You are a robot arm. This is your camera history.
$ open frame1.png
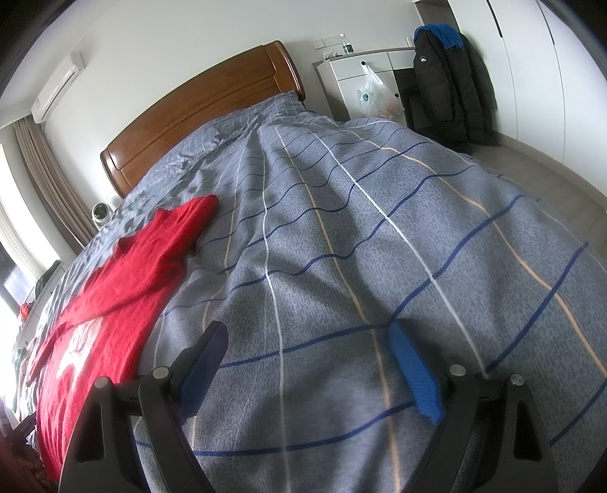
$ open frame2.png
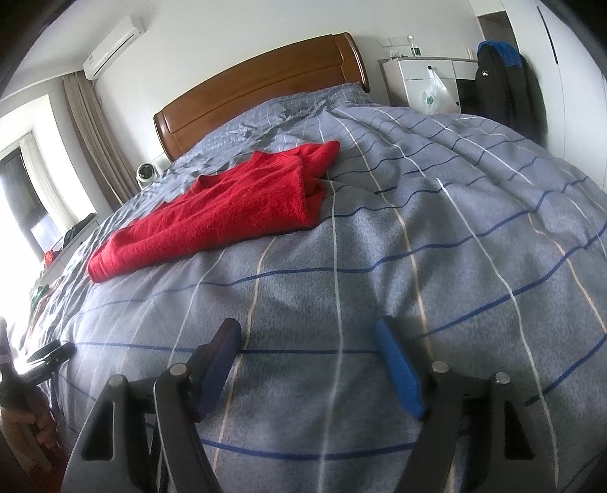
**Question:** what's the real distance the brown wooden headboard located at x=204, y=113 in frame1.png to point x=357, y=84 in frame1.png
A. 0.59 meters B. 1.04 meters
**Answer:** B

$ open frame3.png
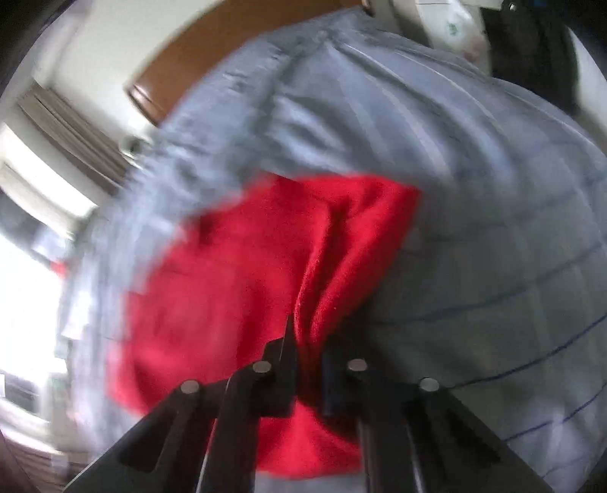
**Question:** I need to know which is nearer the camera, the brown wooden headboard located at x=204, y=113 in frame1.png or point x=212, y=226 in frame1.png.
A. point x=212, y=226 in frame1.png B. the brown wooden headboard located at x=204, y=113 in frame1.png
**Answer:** A

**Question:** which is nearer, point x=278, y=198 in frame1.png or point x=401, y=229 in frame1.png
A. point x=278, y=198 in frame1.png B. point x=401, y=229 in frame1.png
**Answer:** B

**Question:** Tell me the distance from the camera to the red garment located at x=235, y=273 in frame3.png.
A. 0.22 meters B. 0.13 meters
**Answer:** A

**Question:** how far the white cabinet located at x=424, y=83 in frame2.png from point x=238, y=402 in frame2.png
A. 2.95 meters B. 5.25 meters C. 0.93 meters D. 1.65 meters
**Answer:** D

